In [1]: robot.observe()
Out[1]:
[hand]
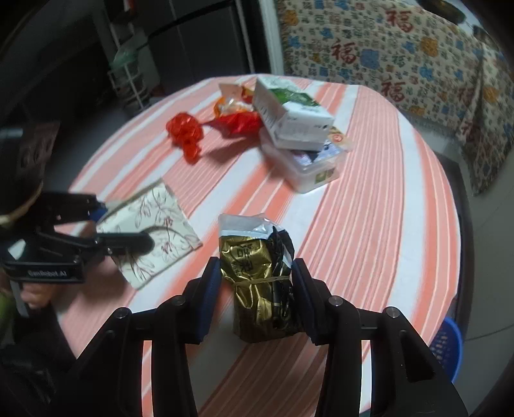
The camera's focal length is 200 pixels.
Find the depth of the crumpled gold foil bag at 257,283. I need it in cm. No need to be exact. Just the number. 9
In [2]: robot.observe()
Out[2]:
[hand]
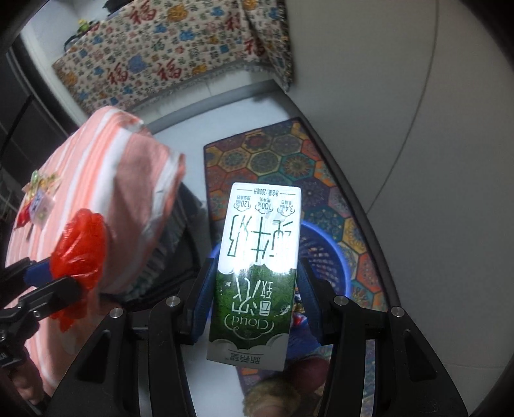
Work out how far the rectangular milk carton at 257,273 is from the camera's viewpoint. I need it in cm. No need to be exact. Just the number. 10
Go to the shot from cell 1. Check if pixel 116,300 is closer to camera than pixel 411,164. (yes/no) yes
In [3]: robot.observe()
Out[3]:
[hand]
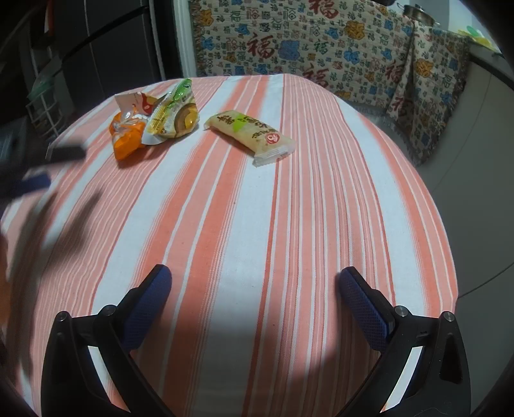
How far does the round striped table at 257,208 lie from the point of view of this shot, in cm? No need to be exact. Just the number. 13
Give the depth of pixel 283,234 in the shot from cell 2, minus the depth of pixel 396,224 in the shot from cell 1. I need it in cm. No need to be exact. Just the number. -2
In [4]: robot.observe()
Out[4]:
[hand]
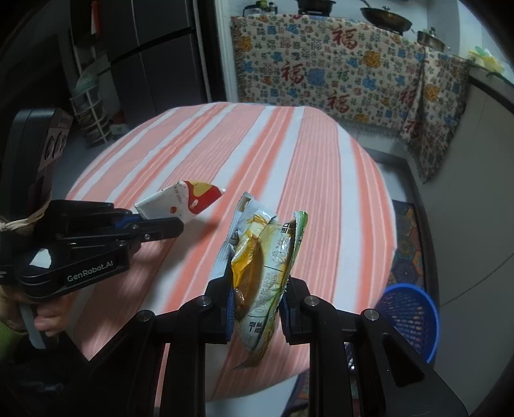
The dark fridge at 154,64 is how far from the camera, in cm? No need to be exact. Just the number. 80
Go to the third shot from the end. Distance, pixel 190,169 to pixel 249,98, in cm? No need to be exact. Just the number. 54
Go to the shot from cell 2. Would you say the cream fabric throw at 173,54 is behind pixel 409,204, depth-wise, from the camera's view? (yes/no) yes
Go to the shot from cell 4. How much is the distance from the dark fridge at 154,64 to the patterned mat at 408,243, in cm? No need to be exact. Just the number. 162
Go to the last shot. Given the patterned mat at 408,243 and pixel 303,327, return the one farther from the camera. patterned mat at 408,243
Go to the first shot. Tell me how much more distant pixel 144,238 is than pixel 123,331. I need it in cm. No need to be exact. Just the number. 8
